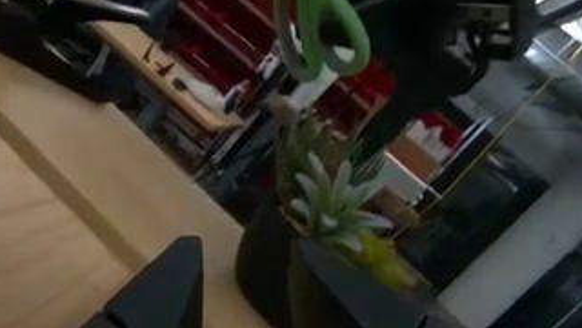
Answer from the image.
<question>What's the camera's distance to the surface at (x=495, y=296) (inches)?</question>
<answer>About 189.0 in.</answer>
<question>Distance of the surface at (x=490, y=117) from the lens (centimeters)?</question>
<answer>About 460.6 cm from the camera.</answer>
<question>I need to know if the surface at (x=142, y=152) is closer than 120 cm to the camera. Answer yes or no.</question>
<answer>Yes.</answer>
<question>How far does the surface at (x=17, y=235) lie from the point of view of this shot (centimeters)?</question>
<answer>Looks like 50.9 cm.</answer>
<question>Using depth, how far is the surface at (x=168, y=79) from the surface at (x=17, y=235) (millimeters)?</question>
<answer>My estimate is 1765 mm.</answer>
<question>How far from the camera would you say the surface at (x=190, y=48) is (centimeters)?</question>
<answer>404.8 cm from the camera.</answer>
